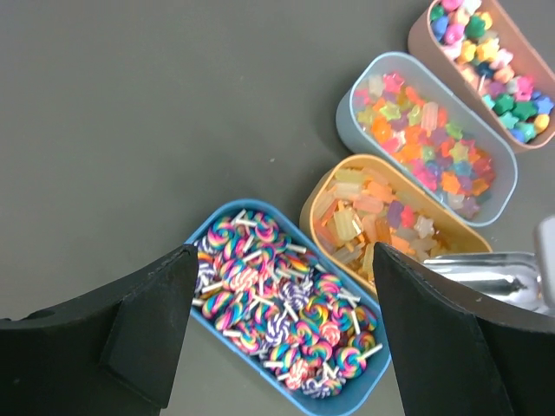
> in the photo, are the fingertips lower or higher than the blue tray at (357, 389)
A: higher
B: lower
A
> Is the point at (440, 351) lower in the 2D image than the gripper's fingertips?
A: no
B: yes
B
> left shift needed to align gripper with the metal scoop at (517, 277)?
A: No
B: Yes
A
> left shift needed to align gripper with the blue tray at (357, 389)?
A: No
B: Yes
A
